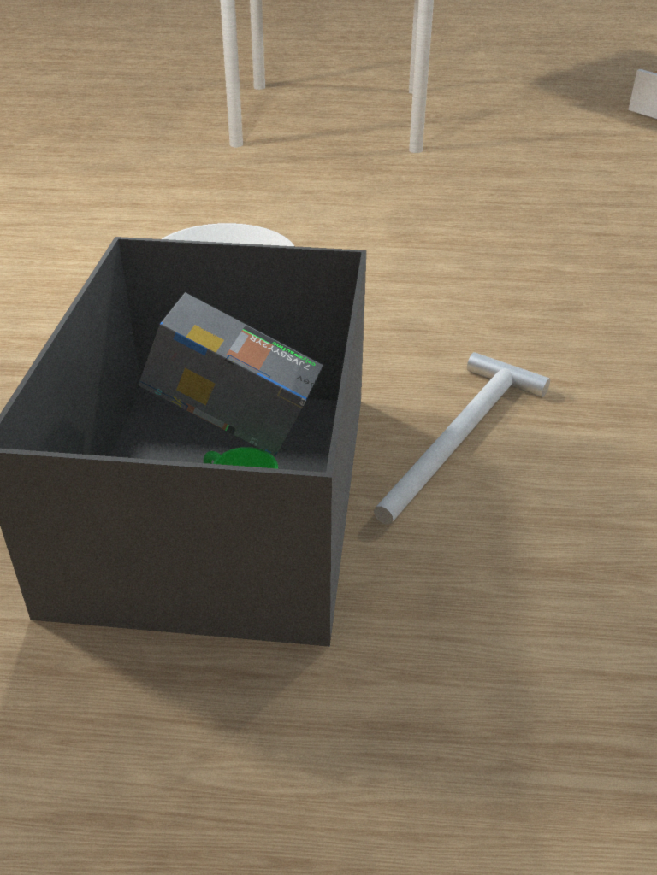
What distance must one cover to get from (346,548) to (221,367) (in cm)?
23.8

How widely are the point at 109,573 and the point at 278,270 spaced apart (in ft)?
1.387

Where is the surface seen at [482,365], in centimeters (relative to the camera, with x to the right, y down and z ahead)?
(20.9, -9.8, 119.2)

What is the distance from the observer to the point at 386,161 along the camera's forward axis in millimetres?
1803

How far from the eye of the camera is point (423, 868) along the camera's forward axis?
688mm

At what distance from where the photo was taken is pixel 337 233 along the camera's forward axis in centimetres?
154.4

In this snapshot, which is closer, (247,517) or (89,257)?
(247,517)

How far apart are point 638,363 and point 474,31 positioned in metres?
1.725

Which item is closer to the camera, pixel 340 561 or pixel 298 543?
pixel 298 543

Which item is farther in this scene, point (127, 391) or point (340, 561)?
point (127, 391)

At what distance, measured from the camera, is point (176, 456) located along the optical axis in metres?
1.067

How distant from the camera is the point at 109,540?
2.590ft

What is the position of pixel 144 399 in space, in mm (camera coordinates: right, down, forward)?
(-243, -50, 1157)

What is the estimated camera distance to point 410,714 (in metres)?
0.794

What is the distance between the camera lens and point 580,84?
2199mm

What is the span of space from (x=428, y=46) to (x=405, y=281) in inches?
23.34

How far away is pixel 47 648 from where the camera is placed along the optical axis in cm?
84.8

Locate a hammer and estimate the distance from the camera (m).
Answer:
(459, 429), 1.078 m
